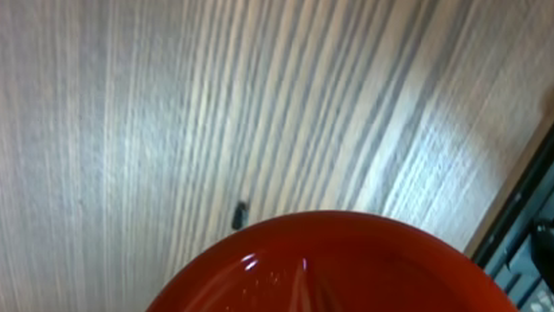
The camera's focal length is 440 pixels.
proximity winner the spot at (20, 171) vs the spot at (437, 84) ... the spot at (437, 84)
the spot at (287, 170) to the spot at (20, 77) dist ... 0.161 meters
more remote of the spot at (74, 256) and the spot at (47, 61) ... the spot at (74, 256)
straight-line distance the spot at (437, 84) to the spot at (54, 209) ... 0.266 meters
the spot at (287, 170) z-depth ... 0.291 meters
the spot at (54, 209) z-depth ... 0.315 meters
